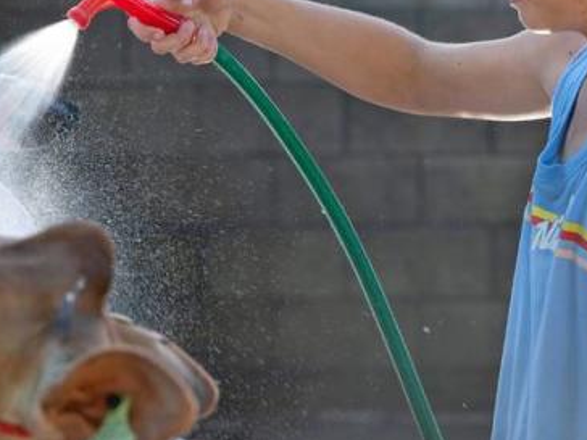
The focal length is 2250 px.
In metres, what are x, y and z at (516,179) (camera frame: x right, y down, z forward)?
(0.75, -0.14, 7.62)

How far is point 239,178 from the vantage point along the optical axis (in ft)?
24.3

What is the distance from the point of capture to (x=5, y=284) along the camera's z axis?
2444 mm

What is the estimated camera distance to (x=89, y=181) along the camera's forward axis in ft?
17.7

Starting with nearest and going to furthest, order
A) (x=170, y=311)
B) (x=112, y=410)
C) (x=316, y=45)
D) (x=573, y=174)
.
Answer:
(x=112, y=410) → (x=573, y=174) → (x=316, y=45) → (x=170, y=311)

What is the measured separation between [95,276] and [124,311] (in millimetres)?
2376

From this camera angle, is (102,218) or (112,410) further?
(102,218)

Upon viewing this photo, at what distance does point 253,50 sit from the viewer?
7.54 metres

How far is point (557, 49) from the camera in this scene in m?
3.63

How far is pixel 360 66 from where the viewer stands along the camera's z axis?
12.4 ft

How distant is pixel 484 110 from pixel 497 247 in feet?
12.9

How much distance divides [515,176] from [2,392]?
5.29 metres

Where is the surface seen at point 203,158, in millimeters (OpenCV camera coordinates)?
(-293, -201, 7357)

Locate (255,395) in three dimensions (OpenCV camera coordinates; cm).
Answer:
(-13, 58, 748)

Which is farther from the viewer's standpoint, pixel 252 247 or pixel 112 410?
pixel 252 247

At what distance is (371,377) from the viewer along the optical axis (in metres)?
7.49

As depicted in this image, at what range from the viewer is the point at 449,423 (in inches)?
297

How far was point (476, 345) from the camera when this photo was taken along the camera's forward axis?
765cm

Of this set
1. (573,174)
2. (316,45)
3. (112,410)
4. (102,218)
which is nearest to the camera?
(112,410)

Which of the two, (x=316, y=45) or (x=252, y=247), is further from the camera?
(x=252, y=247)

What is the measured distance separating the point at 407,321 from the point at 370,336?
0.51 ft

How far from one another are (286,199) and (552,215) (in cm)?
435

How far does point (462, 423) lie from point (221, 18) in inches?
160
